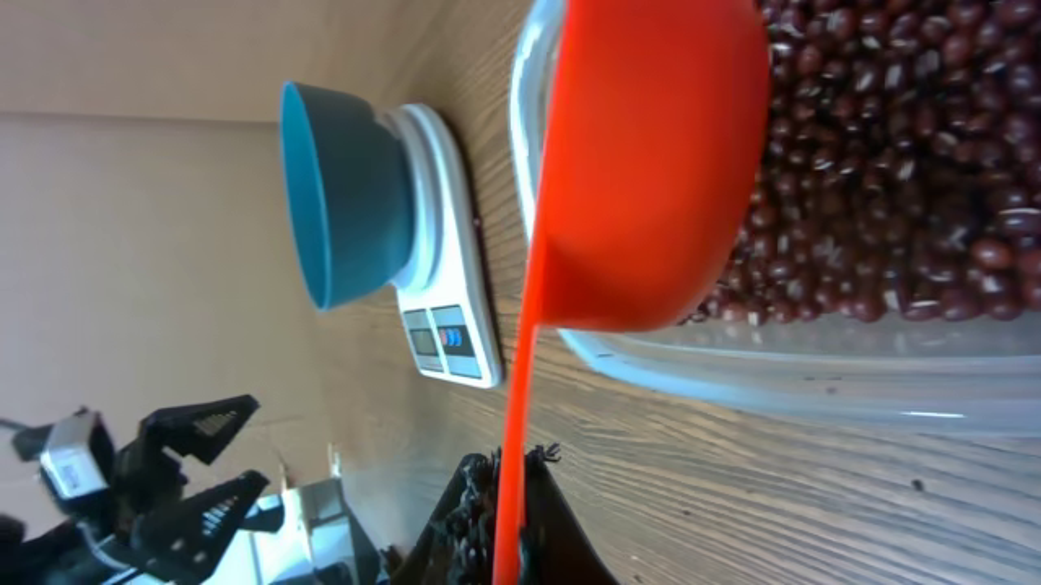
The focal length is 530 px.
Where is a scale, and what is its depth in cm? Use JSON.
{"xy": [443, 299], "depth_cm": 39.3}
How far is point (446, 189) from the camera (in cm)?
35.8
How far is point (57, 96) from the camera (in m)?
0.810
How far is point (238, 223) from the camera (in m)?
1.040
